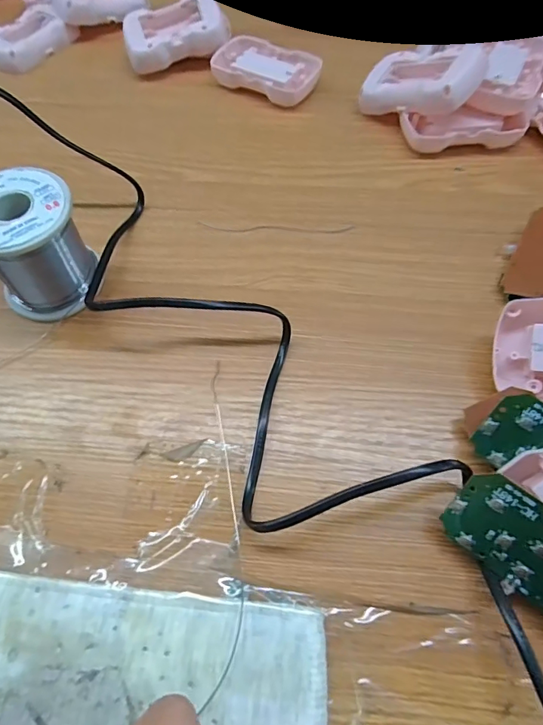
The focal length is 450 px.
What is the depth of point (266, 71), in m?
0.374
